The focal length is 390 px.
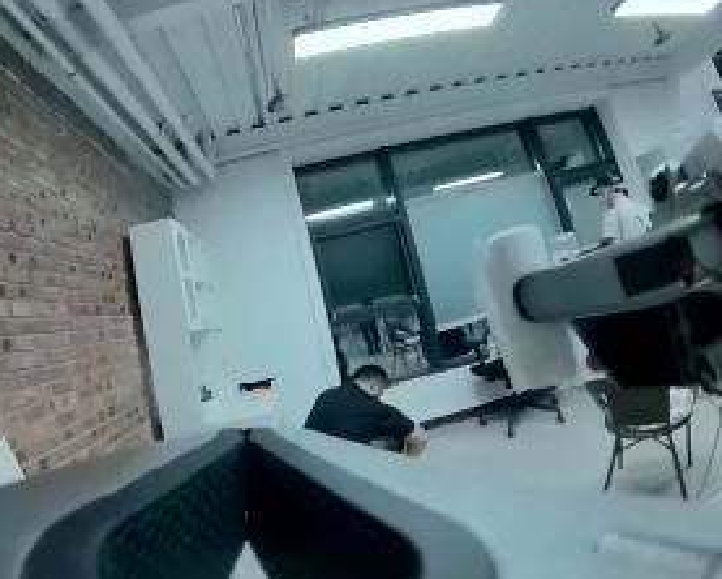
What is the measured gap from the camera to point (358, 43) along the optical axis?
1830mm

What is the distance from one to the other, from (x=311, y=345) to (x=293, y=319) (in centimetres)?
25.0

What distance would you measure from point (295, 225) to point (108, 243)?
168.7cm

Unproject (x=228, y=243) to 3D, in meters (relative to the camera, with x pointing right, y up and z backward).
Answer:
(-1.063, 0.361, -3.054)

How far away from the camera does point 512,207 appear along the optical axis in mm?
3870

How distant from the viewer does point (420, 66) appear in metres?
2.94

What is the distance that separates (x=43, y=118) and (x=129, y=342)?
1188mm

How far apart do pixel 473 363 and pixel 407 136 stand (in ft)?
6.86

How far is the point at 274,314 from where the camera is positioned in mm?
3083

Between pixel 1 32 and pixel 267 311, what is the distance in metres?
2.56

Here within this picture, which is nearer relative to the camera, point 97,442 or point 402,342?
point 97,442

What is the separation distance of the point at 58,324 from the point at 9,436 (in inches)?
19.37

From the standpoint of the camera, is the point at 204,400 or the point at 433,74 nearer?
the point at 204,400

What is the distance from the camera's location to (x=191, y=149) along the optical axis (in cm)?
237.3

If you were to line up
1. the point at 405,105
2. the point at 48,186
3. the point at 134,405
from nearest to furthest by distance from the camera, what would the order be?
the point at 48,186 → the point at 134,405 → the point at 405,105

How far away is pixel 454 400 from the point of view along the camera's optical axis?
11.139ft

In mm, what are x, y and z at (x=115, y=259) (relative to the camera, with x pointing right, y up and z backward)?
(-1257, 131, -1769)

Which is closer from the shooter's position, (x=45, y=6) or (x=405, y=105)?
(x=45, y=6)

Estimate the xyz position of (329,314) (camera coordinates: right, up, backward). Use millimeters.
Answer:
(-268, -221, -3526)

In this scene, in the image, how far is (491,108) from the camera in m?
3.54

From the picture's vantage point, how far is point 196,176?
2889 mm

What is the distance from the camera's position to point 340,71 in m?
2.69

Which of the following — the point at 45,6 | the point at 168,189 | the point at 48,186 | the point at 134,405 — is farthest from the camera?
the point at 168,189
